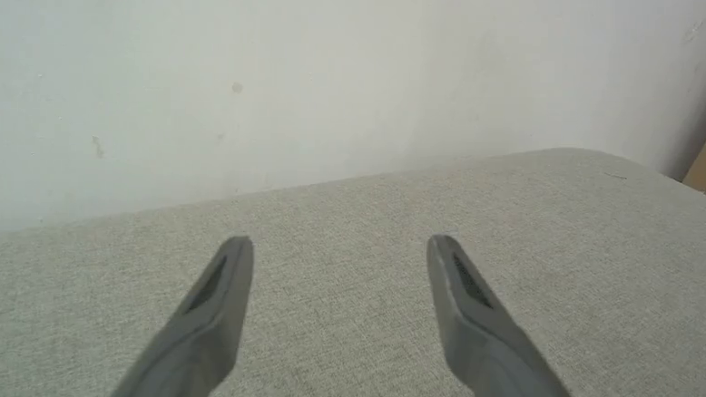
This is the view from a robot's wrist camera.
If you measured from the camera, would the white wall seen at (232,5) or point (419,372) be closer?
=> Point (419,372)
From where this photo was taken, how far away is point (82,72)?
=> Approximately 35.2 centimetres
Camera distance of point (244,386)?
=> Approximately 17.9 centimetres
